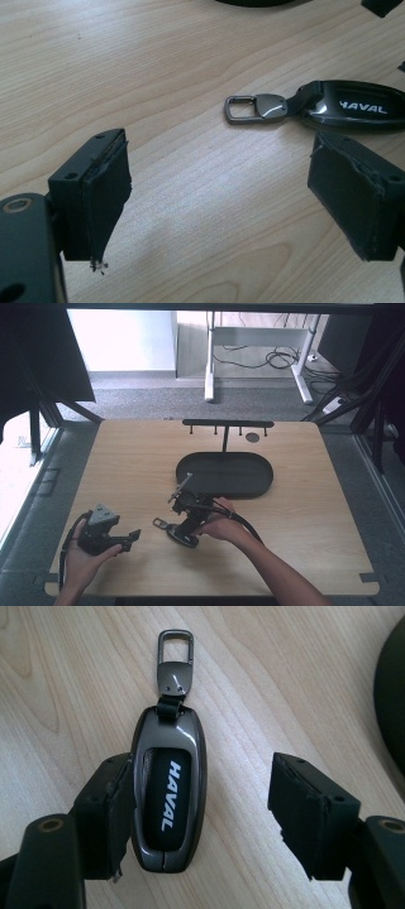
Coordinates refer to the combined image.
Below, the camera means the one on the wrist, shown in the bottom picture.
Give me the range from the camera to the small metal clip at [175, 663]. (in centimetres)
Its depth is about 15.7 cm.
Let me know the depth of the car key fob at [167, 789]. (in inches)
Close to 5.8 in.
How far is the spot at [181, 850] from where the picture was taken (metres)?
Estimated at 0.140 m.
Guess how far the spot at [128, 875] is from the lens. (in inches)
6.0 in or so.
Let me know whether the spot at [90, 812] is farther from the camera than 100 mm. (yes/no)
no
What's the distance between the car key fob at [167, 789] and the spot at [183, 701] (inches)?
Best guess: 2.0 in.
